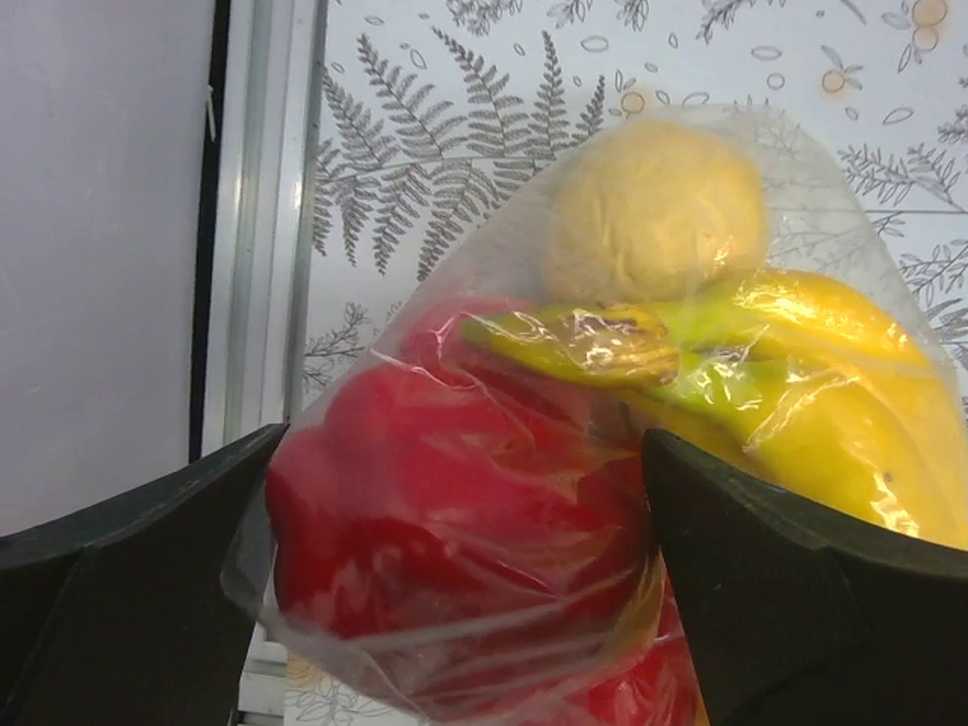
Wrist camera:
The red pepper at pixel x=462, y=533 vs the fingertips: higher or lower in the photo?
lower
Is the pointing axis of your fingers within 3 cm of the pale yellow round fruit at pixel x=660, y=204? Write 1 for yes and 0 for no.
0
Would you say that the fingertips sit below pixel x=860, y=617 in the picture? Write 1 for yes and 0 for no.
0
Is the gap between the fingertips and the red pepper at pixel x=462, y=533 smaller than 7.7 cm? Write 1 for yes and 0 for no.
1
